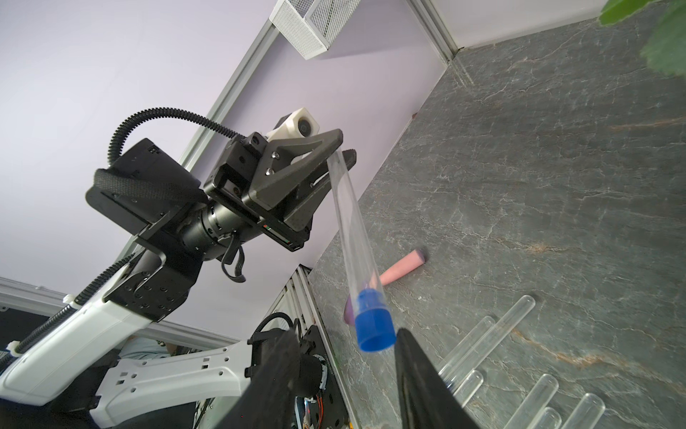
Query: what in-plane offset gets the end effector aligned with the blue stopper in the wrist cam view
Result: 11 mm right, then 11 mm up.
Query: How far does the camera sit from the blue stopper?
A. 310 mm
B. 47 mm
C. 165 mm
D. 88 mm
Result: D
